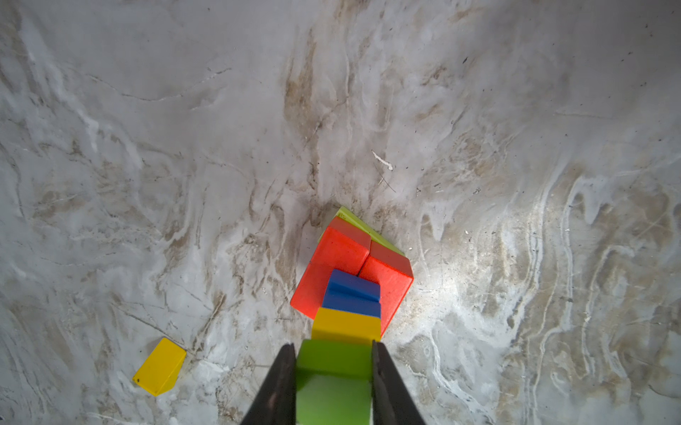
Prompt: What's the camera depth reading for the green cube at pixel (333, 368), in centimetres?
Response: 9 centimetres.

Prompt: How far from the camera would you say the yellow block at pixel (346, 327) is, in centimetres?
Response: I'd estimate 11 centimetres.

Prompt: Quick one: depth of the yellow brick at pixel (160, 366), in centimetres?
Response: I'd estimate 24 centimetres.

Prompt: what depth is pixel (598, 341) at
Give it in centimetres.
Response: 17 centimetres, roughly.

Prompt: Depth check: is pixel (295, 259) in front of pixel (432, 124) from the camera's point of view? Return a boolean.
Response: False

